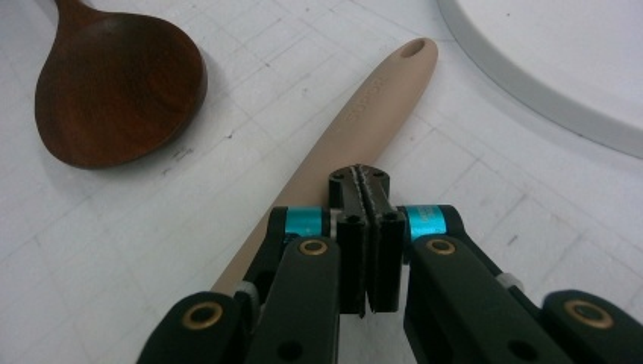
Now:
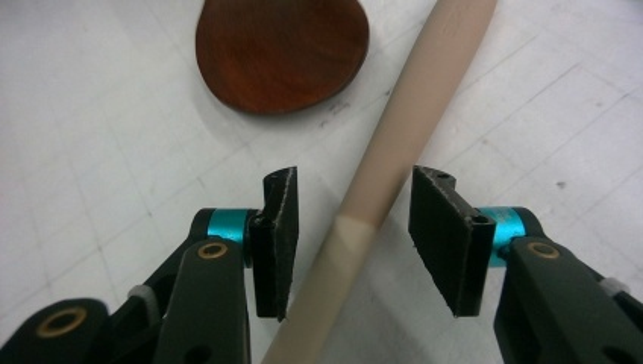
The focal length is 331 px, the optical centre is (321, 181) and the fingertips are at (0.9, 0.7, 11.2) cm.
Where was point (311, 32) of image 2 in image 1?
[156, 79]
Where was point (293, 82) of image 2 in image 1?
[135, 131]
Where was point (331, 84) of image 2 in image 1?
[162, 133]
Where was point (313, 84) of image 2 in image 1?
[149, 133]
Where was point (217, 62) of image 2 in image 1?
[58, 115]
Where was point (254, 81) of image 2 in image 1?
[94, 132]
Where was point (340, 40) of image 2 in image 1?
[179, 87]
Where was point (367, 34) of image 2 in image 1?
[200, 81]
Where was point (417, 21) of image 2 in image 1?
[264, 64]
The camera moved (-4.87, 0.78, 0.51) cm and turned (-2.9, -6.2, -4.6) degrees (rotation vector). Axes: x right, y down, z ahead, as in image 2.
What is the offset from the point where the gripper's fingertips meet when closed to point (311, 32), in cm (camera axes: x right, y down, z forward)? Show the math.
Match in image 1: (156, 79)
Lens distortion: small
Corrected for the turn = (156, 79) rotated by (2.9, 6.2, 4.6) degrees = (205, 54)
Parallax in x = 205 − 311 = -106 px
Pixels from centre = 205 − 321 = -116 px
Depth = (focal length × move right − pixels from centre × move ahead) / parallax = (331 × (-4.87) − (-116) × 0.51) / (-106) = (-1611.97 − (-59.16)) / (-106) = -1552.81 / (-106) = 14.6 cm
Right of the camera = (x − centre x) × depth / focal length = (311 − 321) × 14.6 / 331 = -0.4 cm
Down from the camera = (y − centre y) × depth / focal length = (32 − 181) × 14.6 / 331 = -6.6 cm
From the fingertips = (right, down, depth) − fingertips = (-0.4, -6.6, 14.6) − (0.9, 0.7, 11.2) = (-1.3, -7.3, 3.4) cm
Between the fingers? no
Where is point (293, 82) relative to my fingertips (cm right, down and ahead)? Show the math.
Match in image 1: (135, 131)
Lens distortion: small
Corrected for the turn = (135, 131) rotated by (2.9, 6.2, 4.6) degrees = (183, 104)
Parallax in x = 183 − 293 = -110 px
Pixels from centre = 183 − 321 = -138 px
Depth = (focal length × move right − pixels from centre × move ahead) / parallax = (331 × (-4.87) − (-138) × 0.51) / (-110) = (-1611.97 − (-70.38)) / (-110) = -1541.59 / (-110) = 14.0 cm
Right of the camera = (x − centre x) × depth / focal length = (293 − 321) × 14.0 / 331 = -1.2 cm
Down from the camera = (y − centre y) × depth / focal length = (82 − 181) × 14.0 / 331 = -4.2 cm
From the fingertips = (right, down, depth) − fingertips = (-1.2, -4.2, 14.0) − (0.9, 0.7, 11.2) = (-2.1, -4.9, 2.8) cm
Between the fingers? no
